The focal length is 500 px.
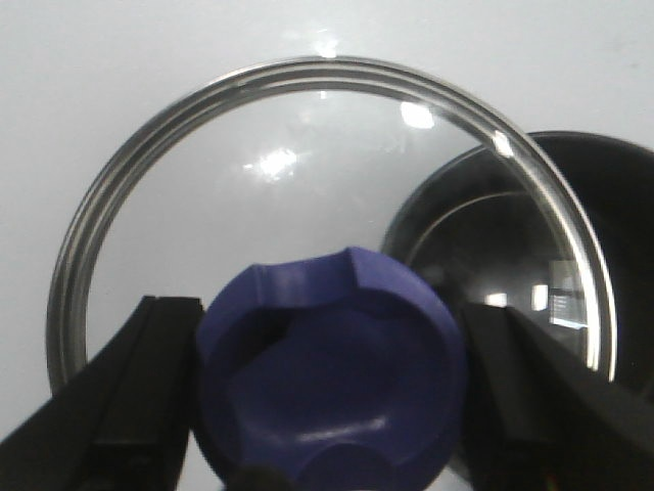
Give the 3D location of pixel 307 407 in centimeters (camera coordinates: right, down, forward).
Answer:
(-0.4, 3.6, 9.9)

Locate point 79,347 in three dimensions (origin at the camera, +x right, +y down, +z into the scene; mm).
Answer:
(-82, 41, 167)

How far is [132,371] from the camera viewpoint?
86 millimetres

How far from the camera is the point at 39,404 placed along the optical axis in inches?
13.68

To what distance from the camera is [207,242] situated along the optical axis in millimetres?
339

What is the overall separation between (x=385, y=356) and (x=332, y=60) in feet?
0.37

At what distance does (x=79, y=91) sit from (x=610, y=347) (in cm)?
37.2

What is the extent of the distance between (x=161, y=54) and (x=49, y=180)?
0.12m

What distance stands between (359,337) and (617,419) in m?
0.04

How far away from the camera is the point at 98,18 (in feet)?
1.24

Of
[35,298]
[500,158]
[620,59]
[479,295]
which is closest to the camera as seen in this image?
[500,158]

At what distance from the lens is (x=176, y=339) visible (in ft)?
0.31

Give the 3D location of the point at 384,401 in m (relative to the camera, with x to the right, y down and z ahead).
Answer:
(0.011, 0.035, 0.099)

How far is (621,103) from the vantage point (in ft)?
1.01

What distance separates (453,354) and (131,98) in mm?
338

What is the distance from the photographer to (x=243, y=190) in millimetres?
335

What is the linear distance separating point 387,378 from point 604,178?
19.4 cm

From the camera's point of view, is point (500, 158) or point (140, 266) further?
point (140, 266)

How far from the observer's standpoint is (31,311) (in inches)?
14.04

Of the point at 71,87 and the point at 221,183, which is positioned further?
the point at 71,87

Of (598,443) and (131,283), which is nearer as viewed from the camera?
(598,443)

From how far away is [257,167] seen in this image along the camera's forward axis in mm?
332

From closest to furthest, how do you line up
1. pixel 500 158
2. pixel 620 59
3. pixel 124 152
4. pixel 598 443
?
pixel 598 443
pixel 124 152
pixel 500 158
pixel 620 59
